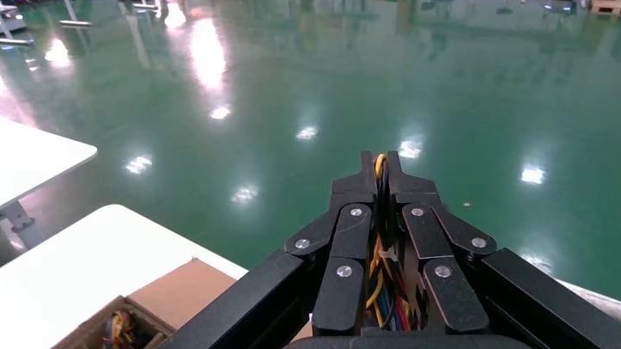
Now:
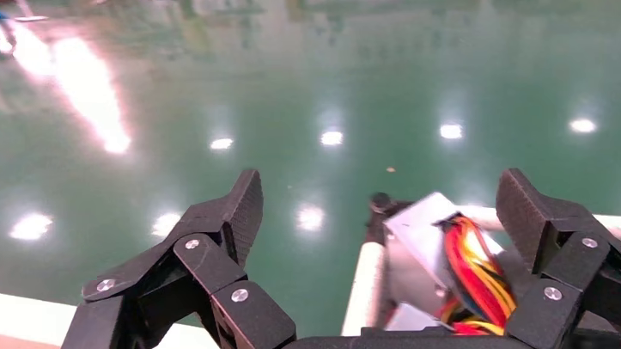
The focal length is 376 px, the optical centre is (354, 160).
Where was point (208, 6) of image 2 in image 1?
[325, 6]
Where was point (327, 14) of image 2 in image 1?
[433, 32]
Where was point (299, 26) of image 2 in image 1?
[407, 43]
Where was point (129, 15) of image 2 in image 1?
[256, 3]
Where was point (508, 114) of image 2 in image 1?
[599, 178]
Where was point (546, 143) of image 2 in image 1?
out of view
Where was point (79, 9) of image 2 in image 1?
out of view
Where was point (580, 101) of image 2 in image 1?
out of view
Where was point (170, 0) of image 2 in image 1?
out of view
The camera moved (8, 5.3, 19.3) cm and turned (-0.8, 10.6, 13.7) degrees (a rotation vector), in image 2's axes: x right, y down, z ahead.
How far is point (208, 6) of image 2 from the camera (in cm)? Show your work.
Match in image 1: (325, 6)
Lens distortion: small
With the camera's turn undone = (325, 6) rotated by (0.8, -10.6, -13.7) degrees = (215, 14)
Shift in y = 14 - 6 = 8 px, too small to triangulate
Depth ≈ 529.5 cm
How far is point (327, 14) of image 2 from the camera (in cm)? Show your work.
Match in image 1: (433, 32)
Lens distortion: small
With the camera's turn undone = (433, 32) rotated by (0.8, -10.6, -13.7) degrees = (331, 21)
Shift in y = 21 - 14 = 7 px, too small to triangulate
Depth ≈ 455.3 cm
